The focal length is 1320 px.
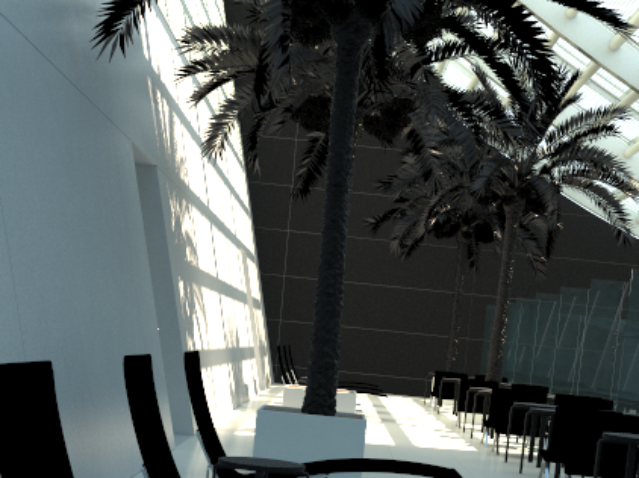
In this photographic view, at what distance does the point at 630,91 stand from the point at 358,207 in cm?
1121

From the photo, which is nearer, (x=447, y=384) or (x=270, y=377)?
(x=447, y=384)

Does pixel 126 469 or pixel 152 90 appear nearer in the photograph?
pixel 126 469

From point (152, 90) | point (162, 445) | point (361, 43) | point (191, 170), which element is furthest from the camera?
point (191, 170)

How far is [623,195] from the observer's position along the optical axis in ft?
113

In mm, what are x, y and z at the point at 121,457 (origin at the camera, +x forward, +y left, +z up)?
(10872, 1643, -1794)

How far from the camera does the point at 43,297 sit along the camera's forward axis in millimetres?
8892

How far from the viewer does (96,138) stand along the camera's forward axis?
1218 cm

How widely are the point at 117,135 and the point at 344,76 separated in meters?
2.44

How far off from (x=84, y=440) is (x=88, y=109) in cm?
362

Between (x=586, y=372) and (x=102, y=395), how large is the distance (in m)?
11.5

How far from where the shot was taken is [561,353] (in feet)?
75.8

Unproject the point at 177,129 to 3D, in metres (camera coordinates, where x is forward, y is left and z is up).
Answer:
(19.79, 2.03, 1.52)

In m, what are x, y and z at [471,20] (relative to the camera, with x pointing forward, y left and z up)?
(19.47, -2.15, 2.99)

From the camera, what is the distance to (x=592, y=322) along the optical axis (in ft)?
66.7

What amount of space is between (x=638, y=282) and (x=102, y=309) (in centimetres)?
881

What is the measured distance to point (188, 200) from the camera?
19824 millimetres

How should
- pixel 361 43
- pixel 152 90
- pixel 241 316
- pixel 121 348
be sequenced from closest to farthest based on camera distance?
pixel 121 348 → pixel 361 43 → pixel 152 90 → pixel 241 316

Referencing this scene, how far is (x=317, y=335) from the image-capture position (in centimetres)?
1244

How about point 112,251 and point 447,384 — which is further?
point 447,384

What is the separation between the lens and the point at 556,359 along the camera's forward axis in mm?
23116

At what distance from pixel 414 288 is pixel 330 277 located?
24.8m

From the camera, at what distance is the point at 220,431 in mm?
17270
